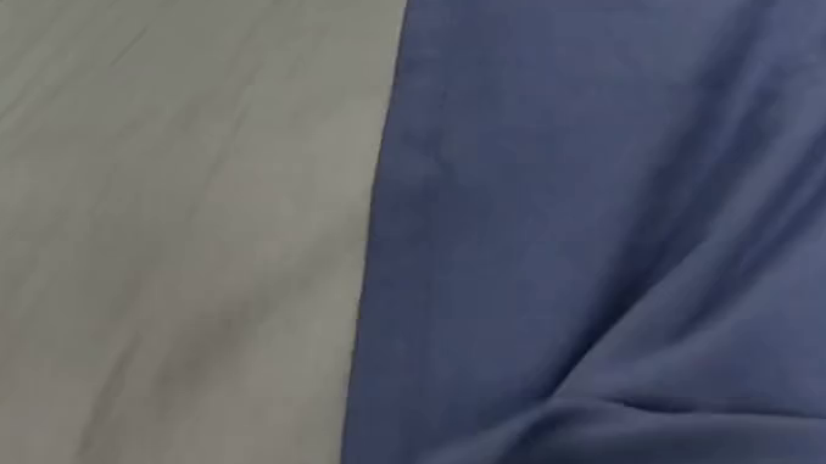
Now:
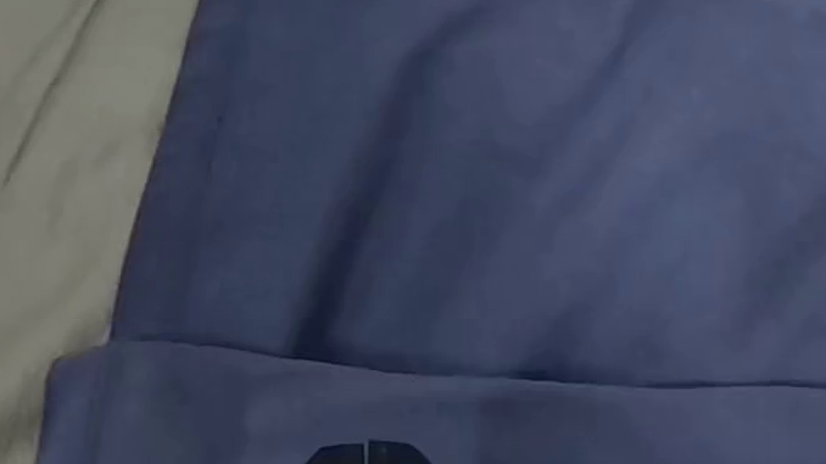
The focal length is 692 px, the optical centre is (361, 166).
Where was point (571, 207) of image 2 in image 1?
[768, 140]
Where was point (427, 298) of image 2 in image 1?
[647, 219]
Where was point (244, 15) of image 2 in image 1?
out of view
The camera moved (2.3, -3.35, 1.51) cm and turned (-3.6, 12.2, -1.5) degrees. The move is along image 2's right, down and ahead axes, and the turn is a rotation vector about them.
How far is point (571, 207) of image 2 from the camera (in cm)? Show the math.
Match in image 1: (768, 140)
Lens distortion: too large to triangulate
Depth ~ 22.0 cm
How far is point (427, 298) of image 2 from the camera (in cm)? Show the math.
Match in image 1: (647, 219)
Lens distortion: too large to triangulate
Depth ~ 19.6 cm
